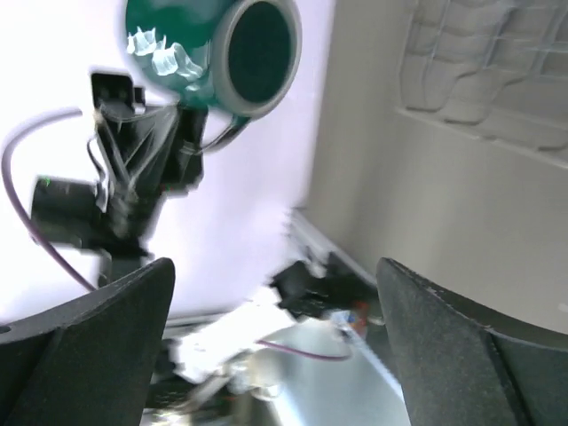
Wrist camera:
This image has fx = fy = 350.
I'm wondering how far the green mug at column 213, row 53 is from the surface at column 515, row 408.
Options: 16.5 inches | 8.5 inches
8.5 inches
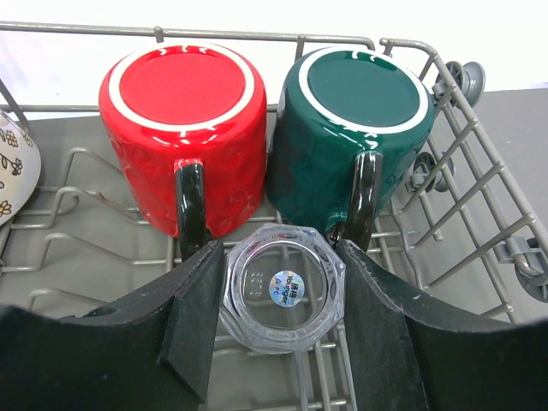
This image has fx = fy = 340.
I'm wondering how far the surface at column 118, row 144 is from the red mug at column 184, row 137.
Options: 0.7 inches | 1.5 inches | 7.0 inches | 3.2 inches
1.5 inches
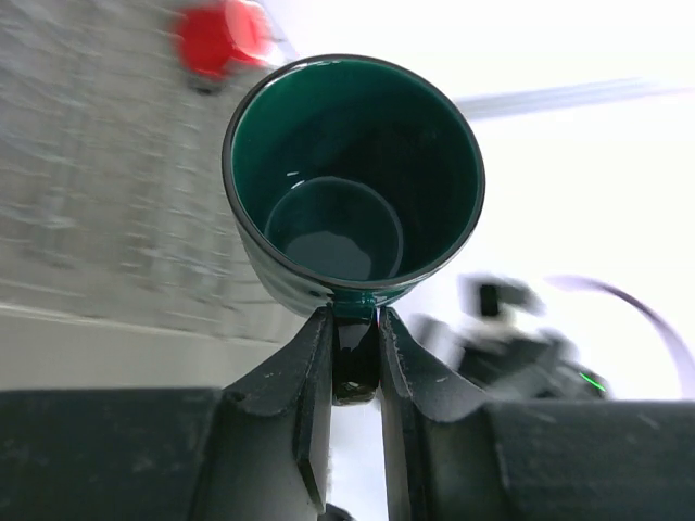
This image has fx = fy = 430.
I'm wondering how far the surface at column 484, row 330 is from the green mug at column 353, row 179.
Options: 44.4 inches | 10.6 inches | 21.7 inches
10.6 inches
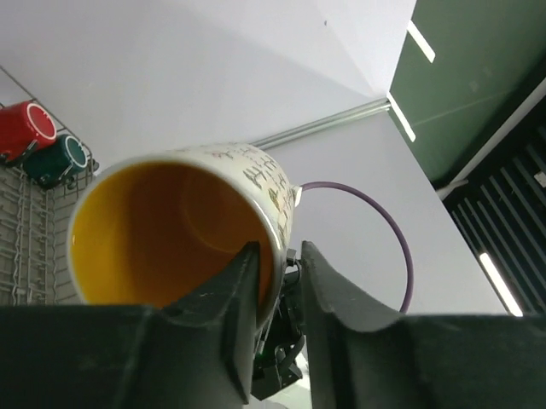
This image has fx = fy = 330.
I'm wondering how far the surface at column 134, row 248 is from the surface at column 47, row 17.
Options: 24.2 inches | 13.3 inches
24.2 inches
